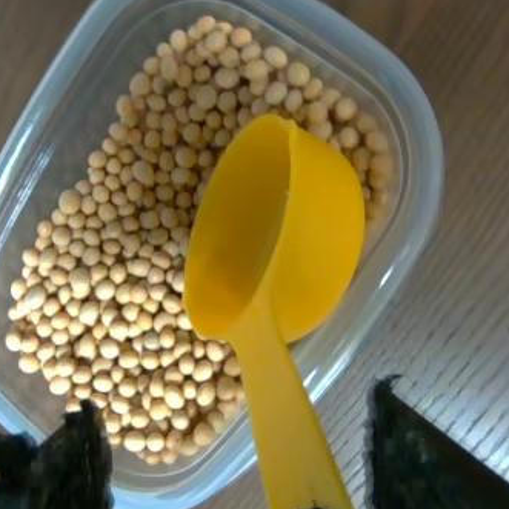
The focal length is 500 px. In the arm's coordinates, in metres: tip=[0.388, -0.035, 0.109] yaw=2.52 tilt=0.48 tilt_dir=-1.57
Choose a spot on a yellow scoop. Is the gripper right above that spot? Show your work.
Yellow scoop: at (305, 249)
Where the gripper would land: (306, 341)
Error right in the picture ≈ 0.011 m
Error up in the picture ≈ 0.039 m
Picture right, in the arm's axes = (cos(yaw), sin(yaw)) = (cos(2.52), sin(2.52)) = (-0.813, 0.582)
Picture up, in the arm's axes = (-sin(yaw), cos(yaw)) = (-0.582, -0.813)
Move = error right * picture right + error up * picture up = 0.011 * (-0.813, 0.582) + 0.039 * (-0.582, -0.813) = (-0.032, -0.025) m
New position = tip + move = (0.388, -0.035) + (-0.032, -0.025) = (0.356, -0.060) m
Distance to move = sqrt((-0.032)^2 + (-0.025)^2) = 0.041 m
Lined up (within 0.02 m)? 0.041 >= 0.02, so no
